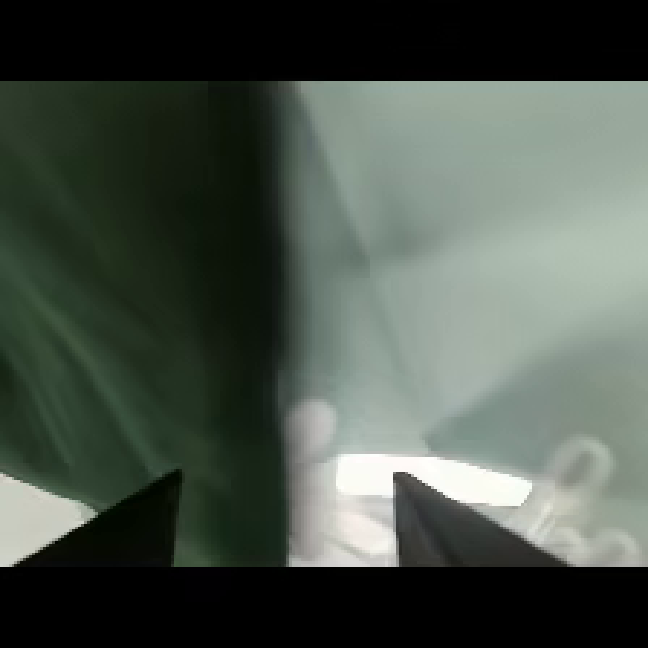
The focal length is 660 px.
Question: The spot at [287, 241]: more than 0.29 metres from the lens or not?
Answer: No

